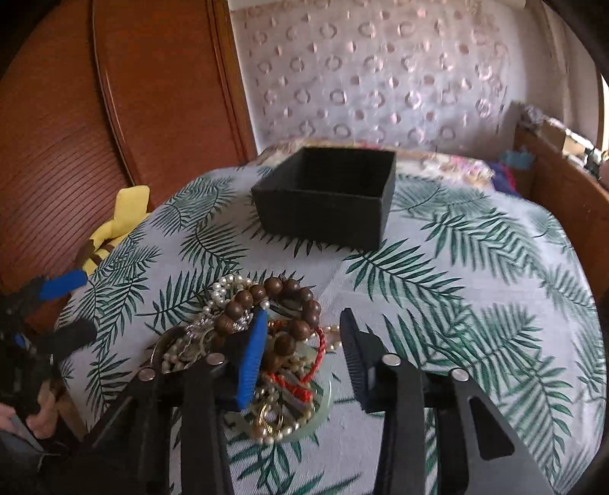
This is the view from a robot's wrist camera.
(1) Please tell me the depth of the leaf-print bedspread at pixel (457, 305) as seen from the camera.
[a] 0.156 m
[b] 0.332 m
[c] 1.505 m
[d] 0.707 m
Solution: [a]
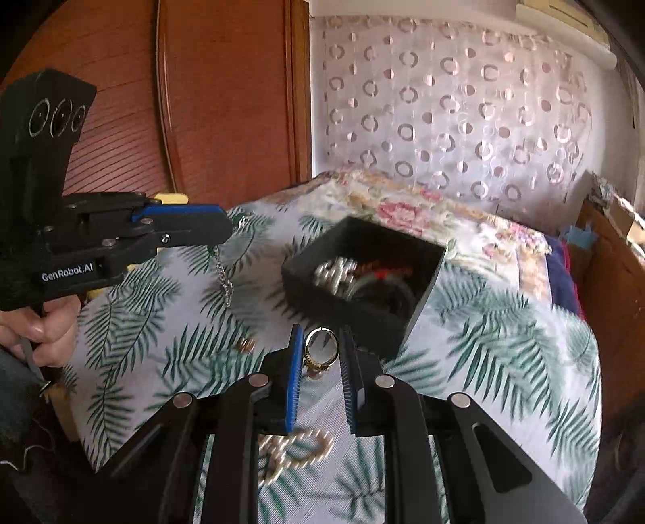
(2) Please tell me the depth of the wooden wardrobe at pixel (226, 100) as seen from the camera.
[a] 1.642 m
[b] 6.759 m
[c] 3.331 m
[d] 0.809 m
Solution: [d]
